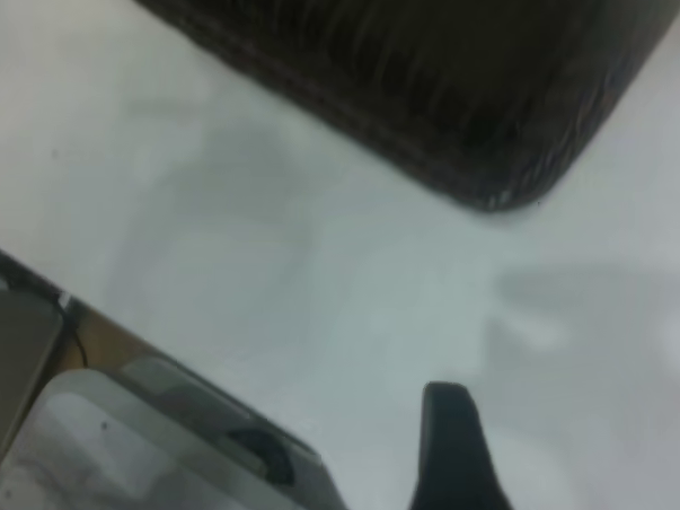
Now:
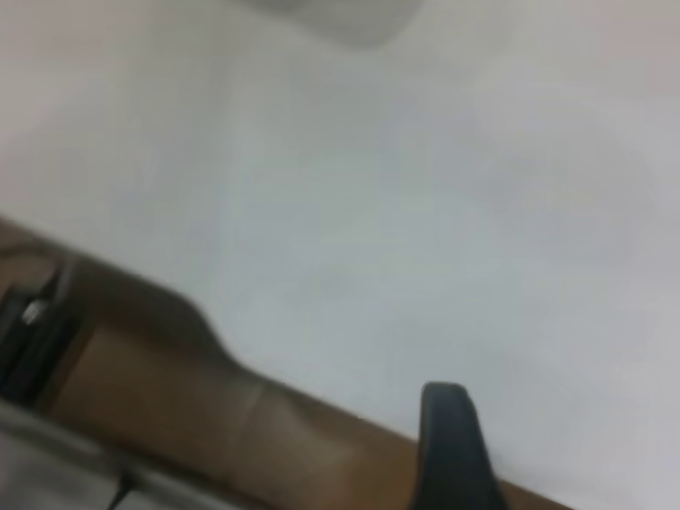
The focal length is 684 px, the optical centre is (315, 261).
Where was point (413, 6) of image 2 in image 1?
[572, 179]
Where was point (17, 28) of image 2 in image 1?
[183, 172]
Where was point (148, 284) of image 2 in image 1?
[282, 438]
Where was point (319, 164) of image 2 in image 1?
[451, 342]
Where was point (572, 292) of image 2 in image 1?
out of view
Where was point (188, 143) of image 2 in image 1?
[327, 304]
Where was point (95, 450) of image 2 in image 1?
out of view
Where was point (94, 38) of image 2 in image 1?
[249, 188]
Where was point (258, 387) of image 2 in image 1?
out of view
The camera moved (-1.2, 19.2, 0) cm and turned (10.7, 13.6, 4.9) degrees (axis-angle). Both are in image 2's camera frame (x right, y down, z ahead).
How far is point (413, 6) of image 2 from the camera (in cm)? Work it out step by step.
In image 1: (572, 179)
Lens distortion: small
Corrected for the turn = (572, 179) rotated by (-10.7, -13.6, -4.9) degrees = (396, 295)
Disparity in y = 295 - 6 = 289 px
Pixels from centre = 295 - 261 = 34 px
Depth = (focal length * move down - pixels from centre * move ahead) / disparity = (684 * 19.2 - 34 * 0) / 289 = (13132.8 - 0) / 289 = 13132.8 / 289 = 45.4 cm
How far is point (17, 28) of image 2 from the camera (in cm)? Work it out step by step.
In image 1: (183, 172)
Lens distortion: small
Corrected for the turn = (183, 172) rotated by (-10.7, -13.6, -4.9) degrees = (2, 319)
Disparity in y = 319 - 28 = 291 px
Pixels from centre = 319 - 261 = 58 px
Depth = (focal length * move down - pixels from centre * move ahead) / disparity = (684 * 19.2 - 58 * 0) / 291 = (13132.8 - 0) / 291 = 13132.8 / 291 = 45.1 cm
